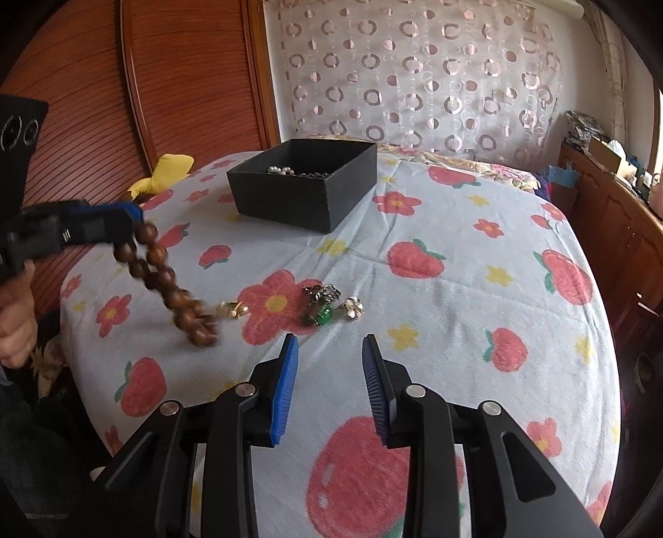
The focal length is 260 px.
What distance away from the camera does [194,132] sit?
0.836m

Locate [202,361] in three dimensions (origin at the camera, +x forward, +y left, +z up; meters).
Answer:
(0.151, 0.086, -0.055)

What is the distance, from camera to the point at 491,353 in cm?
13.7

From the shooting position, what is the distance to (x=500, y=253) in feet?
0.672

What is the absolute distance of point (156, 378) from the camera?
0.460ft

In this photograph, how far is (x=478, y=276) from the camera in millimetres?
185

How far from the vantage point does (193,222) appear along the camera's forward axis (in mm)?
291

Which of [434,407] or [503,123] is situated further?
[503,123]

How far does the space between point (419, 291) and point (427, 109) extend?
2.019 meters

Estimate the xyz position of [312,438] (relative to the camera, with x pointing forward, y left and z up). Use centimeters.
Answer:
(11.4, 0.9, -8.3)

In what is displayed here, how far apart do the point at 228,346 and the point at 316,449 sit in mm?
89

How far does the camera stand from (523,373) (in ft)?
0.401

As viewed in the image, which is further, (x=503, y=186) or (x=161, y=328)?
(x=503, y=186)

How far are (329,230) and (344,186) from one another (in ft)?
0.150

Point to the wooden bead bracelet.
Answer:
(166, 282)

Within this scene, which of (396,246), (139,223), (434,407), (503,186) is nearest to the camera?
(434,407)

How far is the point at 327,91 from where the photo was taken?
5.661 feet

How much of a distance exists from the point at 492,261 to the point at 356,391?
0.167 m

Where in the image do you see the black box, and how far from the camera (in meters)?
(303,203), 0.227 meters
